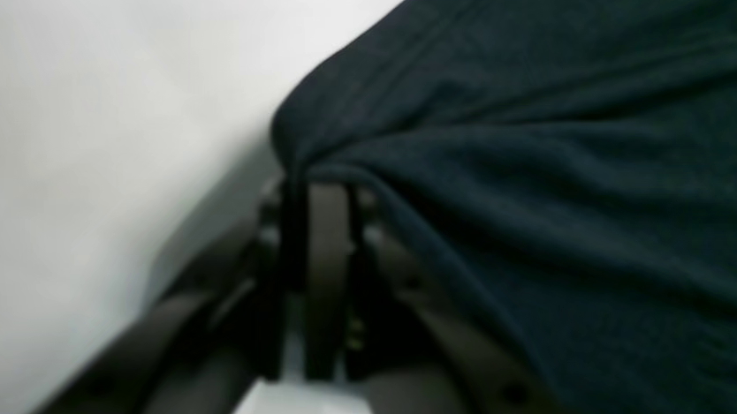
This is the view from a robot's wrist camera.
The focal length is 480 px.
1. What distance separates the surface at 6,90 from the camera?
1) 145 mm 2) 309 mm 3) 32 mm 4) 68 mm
1
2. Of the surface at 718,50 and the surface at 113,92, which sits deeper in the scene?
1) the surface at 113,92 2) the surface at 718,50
2
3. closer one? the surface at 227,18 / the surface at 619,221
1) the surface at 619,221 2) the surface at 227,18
2
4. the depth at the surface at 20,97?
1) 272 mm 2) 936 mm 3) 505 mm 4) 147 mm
4
